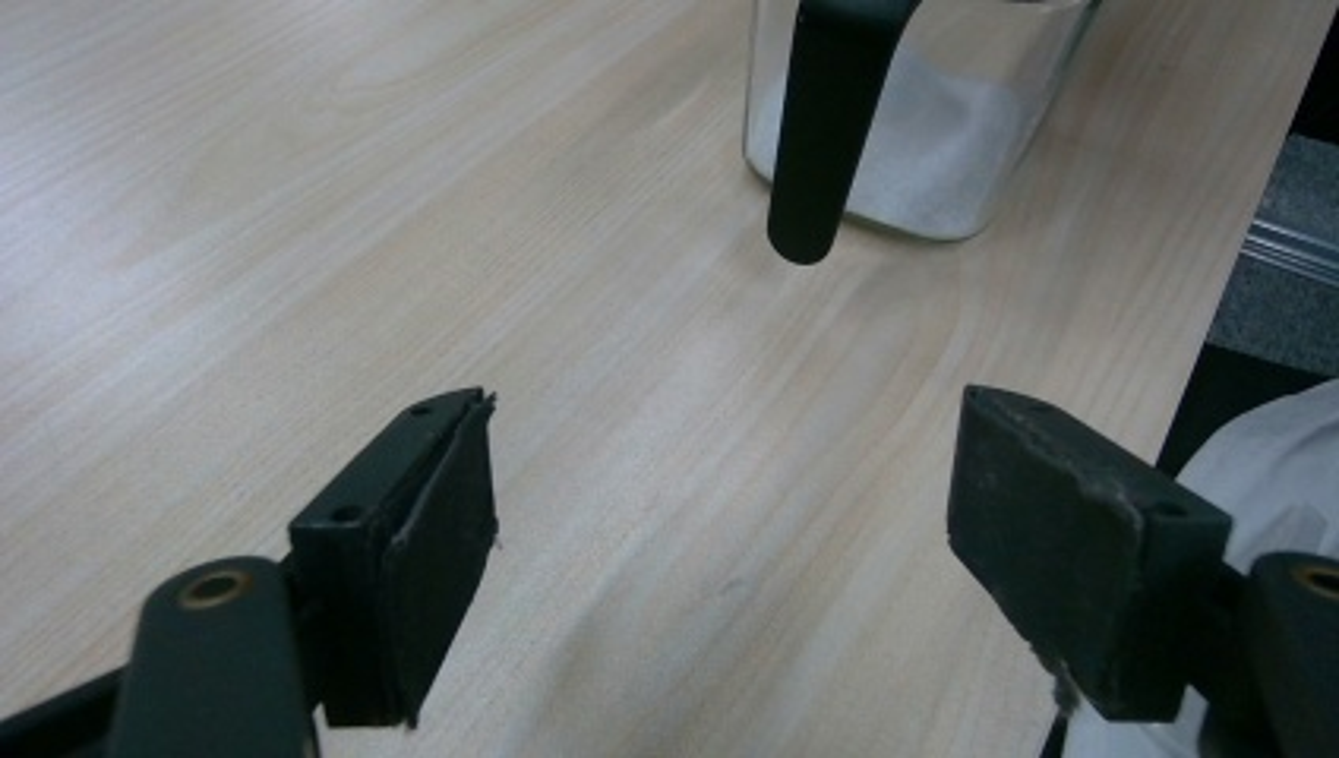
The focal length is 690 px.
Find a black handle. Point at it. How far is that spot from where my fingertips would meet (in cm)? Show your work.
Where the fingertips would meet: at (728, 425), depth ≈ 11.4 cm
Black handle: at (828, 96), depth ≈ 12.9 cm
Ahead = object depth − fingertip depth = 12.9 − 11.4 = 1.5 cm
Right of the fingertips ≈ 2.0 cm
Down from the fingertips ≈ -6.1 cm
Distance = √(ahead² + right² + down²) = √(1.5² + 2.0² + (-6.1)²) = 6.6 cm
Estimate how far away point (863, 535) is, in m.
0.143
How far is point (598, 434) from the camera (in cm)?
15.8
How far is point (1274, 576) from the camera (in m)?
0.063
